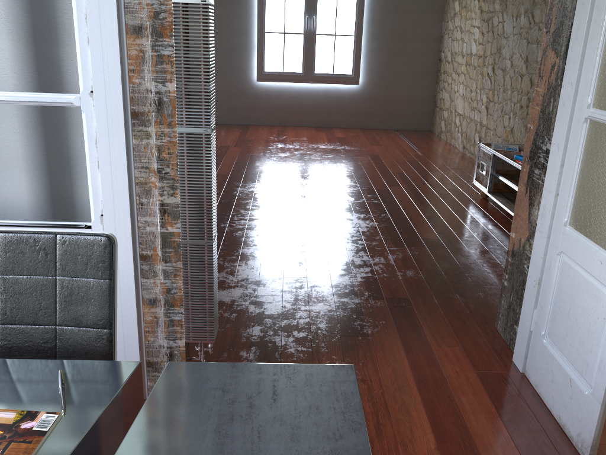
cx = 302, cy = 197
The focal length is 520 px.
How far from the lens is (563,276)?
80.4 inches

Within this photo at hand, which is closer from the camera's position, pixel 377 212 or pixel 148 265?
pixel 148 265

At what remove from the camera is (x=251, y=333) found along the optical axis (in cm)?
255

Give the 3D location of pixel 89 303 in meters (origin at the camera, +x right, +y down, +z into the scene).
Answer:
(-0.52, 0.26, 1.28)

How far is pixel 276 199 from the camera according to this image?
462cm

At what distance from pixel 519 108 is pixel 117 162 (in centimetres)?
450

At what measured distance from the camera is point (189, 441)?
99cm

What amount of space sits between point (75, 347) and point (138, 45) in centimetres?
93

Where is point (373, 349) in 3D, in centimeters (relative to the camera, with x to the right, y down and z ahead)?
(33, 71, 246)

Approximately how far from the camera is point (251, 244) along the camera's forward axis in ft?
11.9

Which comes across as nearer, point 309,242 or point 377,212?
point 309,242

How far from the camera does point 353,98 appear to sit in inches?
325

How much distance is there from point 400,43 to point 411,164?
9.10 ft

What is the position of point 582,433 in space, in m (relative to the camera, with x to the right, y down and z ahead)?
(0.99, 0.84, 1.86)

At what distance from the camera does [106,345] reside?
1287 mm

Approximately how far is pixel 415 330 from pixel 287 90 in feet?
20.0

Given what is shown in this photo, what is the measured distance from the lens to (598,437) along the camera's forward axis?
1.82m

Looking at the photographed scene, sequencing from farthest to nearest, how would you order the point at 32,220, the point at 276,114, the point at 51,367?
the point at 276,114
the point at 32,220
the point at 51,367

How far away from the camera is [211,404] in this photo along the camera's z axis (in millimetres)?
1088

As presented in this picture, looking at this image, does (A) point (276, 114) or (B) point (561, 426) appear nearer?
(B) point (561, 426)

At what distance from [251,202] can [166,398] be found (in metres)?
3.45

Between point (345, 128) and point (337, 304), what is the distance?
18.8 ft

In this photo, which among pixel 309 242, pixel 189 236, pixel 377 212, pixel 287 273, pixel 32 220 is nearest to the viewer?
pixel 189 236
